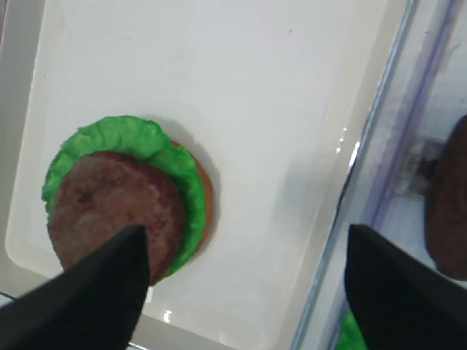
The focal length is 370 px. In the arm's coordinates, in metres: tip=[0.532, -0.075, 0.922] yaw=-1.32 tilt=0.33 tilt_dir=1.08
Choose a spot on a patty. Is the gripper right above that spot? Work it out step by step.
Patty: at (111, 191)
Where the gripper would land: (293, 179)
Offset right in the picture ≈ -0.108 m
Offset up in the picture ≈ -0.005 m
Picture right, in the arm's axes = (cos(yaw), sin(yaw)) = (cos(-1.32), sin(-1.32)) = (0.248, -0.969)
Picture up, in the arm's axes = (-sin(yaw), cos(yaw)) = (0.969, 0.248)
Move = offset right × picture right + offset up × picture up = -0.108 × (0.248, -0.969) + (-0.005) × (0.969, 0.248) = (-0.032, 0.103) m
Target = tip + move = (0.532, -0.075) + (-0.032, 0.103) = (0.500, 0.028) m
Distance to move = √((-0.032)² + 0.103²) = 0.108 m
Lined up (within 0.02 m)? 0.108 ≥ 0.02, so no
